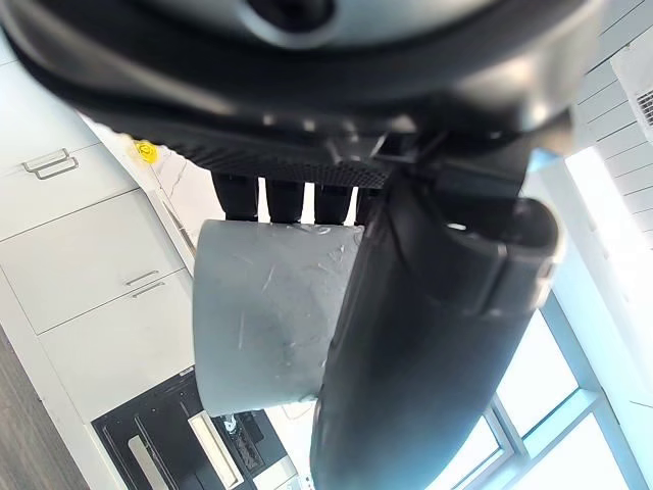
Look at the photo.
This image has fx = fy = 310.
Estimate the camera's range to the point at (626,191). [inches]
Approx. 49.3in.
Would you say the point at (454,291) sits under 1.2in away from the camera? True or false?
False.
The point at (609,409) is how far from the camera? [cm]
Approx. 190.5cm.
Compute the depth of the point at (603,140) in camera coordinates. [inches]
Approx. 49.5in.
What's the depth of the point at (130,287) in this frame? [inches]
Approx. 54.3in.
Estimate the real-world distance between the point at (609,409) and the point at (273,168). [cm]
Approx. 267.6cm.
